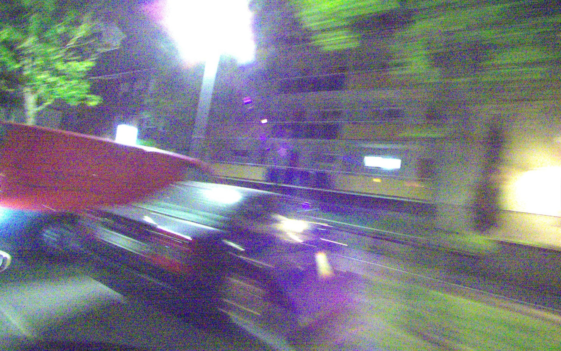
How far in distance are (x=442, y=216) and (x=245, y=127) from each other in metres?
17.8

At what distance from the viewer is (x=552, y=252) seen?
7.09 metres

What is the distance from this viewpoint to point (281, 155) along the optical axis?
19.6 m

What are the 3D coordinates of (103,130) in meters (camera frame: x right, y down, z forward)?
(-16.78, -4.78, 27.20)

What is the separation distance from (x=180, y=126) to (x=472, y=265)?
15.6m

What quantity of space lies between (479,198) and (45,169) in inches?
486

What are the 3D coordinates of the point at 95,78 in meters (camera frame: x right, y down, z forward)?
(-5.65, -3.05, 8.72)

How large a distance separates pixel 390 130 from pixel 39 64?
14.7 metres

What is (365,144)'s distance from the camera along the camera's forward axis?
15744mm

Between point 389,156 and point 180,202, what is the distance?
581 inches

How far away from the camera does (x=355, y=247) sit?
9.41 metres

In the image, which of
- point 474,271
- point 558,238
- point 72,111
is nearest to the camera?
point 474,271

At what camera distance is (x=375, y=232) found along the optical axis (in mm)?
9538

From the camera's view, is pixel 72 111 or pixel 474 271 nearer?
pixel 474 271

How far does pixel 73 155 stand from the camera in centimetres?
425

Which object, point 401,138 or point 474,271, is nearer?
point 474,271

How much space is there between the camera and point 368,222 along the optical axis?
35.2 feet

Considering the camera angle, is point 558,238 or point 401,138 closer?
point 558,238

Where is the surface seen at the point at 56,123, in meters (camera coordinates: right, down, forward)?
(-24.67, -6.27, 31.54)

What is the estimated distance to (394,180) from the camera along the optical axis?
1459cm

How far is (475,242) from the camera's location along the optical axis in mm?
8780

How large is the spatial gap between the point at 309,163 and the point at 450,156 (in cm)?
1551

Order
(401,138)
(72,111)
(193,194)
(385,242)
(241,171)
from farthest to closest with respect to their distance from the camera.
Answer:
1. (72,111)
2. (241,171)
3. (401,138)
4. (385,242)
5. (193,194)
